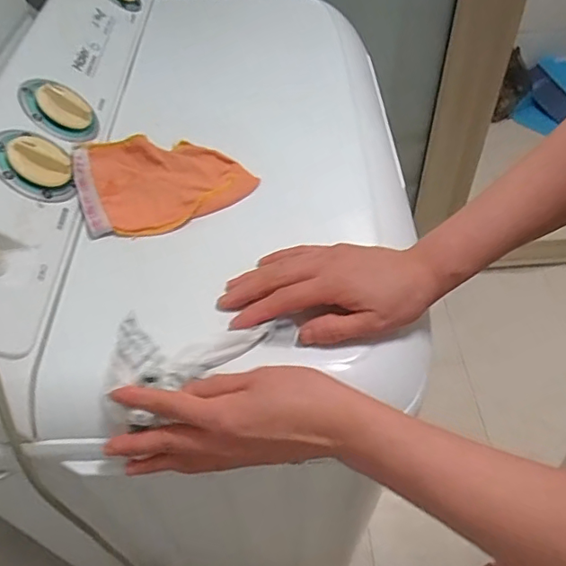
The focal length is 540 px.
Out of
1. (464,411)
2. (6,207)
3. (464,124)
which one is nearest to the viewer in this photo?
(6,207)

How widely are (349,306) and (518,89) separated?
184.0cm

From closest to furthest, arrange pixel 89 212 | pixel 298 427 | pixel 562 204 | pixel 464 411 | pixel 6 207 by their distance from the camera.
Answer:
pixel 298 427 → pixel 562 204 → pixel 6 207 → pixel 89 212 → pixel 464 411

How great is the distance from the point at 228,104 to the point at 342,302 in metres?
0.528

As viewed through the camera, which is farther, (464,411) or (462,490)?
(464,411)

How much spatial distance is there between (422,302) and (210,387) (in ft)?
0.543

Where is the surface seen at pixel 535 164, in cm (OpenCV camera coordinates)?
(18.2, -8.5, 38.6)

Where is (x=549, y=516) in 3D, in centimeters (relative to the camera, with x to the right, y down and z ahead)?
(12.7, 11.1, 25.7)

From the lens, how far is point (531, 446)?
4.297 feet

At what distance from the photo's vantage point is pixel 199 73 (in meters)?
0.764

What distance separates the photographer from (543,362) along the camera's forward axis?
1.392 meters

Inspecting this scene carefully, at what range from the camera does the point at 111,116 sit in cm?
59.5

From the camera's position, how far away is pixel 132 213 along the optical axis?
19.19 inches

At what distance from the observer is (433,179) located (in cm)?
122.3

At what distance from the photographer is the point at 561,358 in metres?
1.389

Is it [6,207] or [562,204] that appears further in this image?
[6,207]

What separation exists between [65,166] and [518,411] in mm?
1244

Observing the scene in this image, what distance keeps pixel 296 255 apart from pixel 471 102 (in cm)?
89.3

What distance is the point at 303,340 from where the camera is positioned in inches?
15.70

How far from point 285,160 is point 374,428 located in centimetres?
65.6

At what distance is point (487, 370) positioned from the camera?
1388mm

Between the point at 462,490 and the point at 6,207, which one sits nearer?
the point at 462,490

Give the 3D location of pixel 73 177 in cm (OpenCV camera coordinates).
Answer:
(-19.2, -9.7, 49.3)
